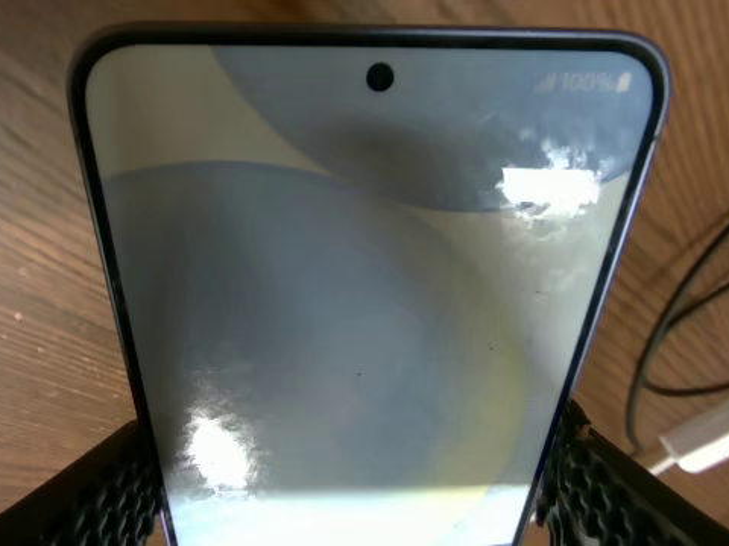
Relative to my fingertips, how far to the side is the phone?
0.005m to the right

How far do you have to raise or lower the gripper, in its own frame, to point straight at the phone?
0.041m up

